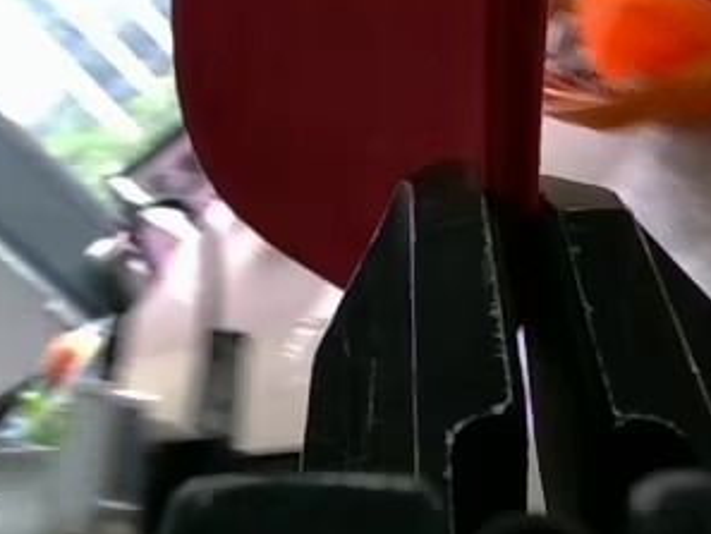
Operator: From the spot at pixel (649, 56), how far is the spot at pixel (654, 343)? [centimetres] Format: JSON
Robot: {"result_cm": 33.6}
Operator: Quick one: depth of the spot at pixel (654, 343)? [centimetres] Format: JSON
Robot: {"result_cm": 7.0}
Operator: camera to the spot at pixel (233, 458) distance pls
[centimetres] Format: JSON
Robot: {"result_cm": 36.6}
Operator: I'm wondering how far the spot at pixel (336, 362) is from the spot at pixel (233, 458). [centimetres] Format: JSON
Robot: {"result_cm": 30.3}
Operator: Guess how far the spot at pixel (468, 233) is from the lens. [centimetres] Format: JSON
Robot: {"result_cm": 8.0}
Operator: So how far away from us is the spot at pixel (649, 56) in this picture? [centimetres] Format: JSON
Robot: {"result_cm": 37.7}
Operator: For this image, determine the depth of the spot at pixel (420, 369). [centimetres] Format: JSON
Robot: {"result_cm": 6.8}
